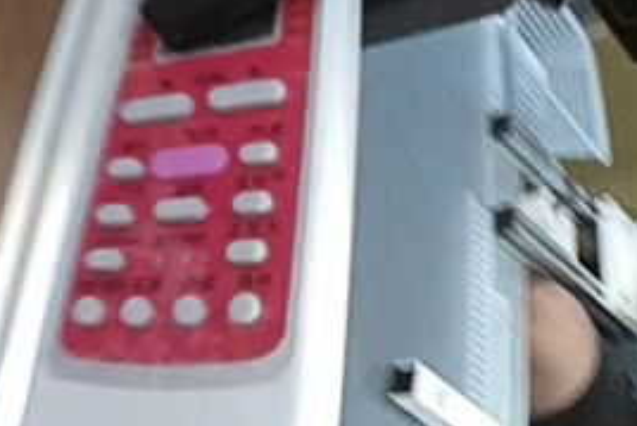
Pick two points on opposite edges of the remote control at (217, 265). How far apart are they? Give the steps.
Real size ≈ 4.8 cm
Edges: (71, 253), (348, 276)
Apparent size = √((348 - 71)² + (276 - 253)²) = 278 px
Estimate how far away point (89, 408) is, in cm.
12.0
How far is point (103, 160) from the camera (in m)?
0.15
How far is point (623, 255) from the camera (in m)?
0.92
